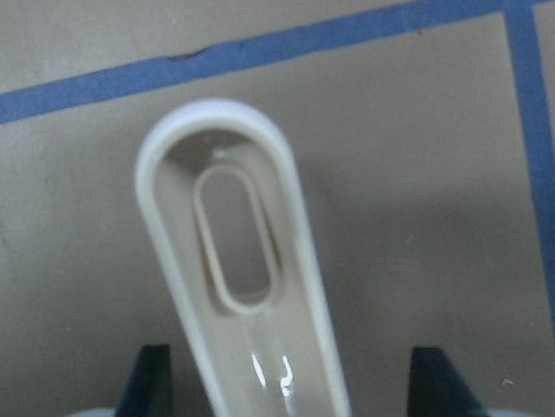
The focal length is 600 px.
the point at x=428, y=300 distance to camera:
211 millimetres
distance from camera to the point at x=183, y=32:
205 millimetres
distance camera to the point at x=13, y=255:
207 millimetres
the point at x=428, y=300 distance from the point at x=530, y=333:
37 millimetres
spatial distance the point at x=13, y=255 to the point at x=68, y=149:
42 millimetres
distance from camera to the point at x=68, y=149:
206 millimetres
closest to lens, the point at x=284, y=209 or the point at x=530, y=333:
the point at x=284, y=209
